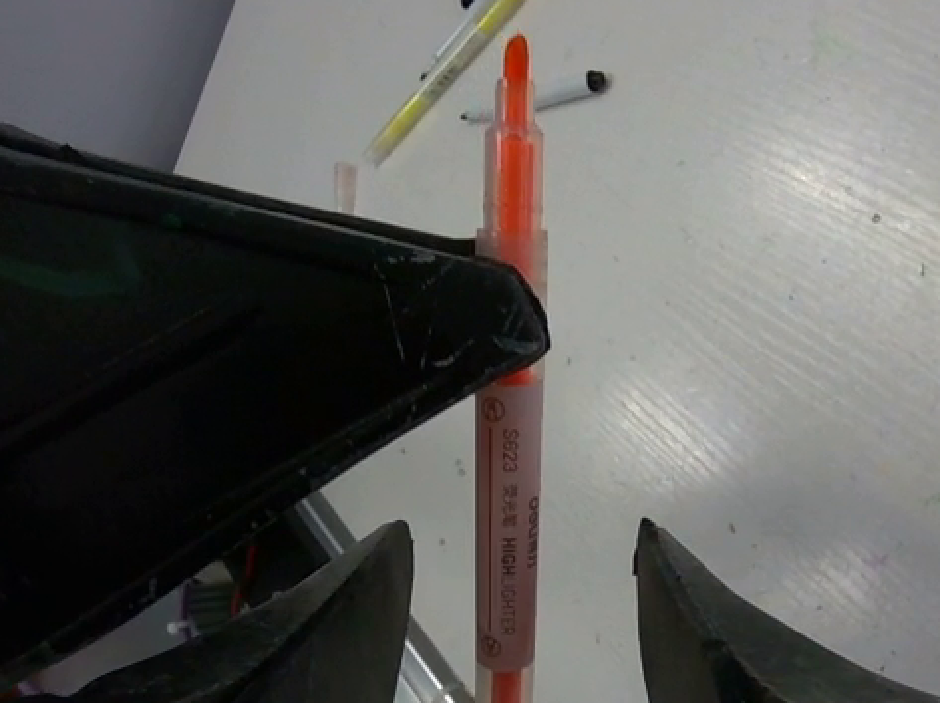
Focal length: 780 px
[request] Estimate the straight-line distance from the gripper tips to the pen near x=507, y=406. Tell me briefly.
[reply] Right now, the pen near x=507, y=406 is 4.4 centimeters from the gripper tips.
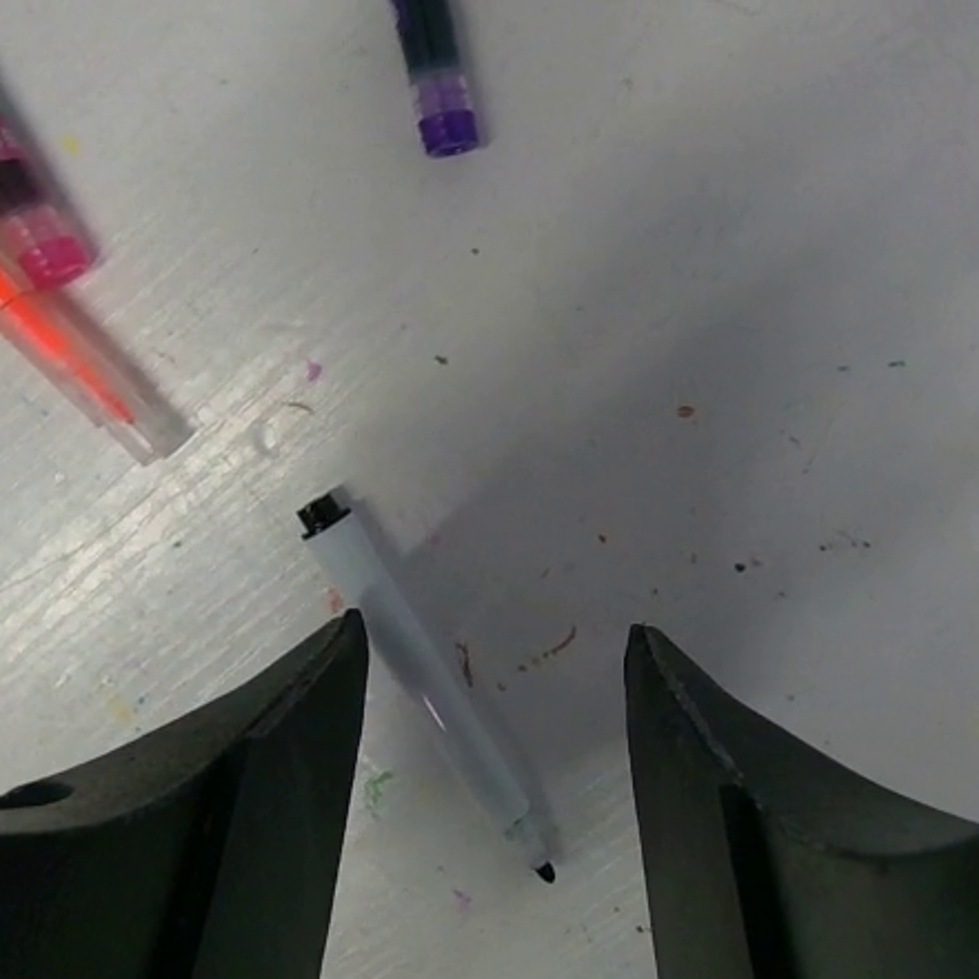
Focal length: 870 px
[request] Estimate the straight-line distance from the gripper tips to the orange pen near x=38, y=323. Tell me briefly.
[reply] Right now, the orange pen near x=38, y=323 is 9.3 centimeters from the gripper tips.
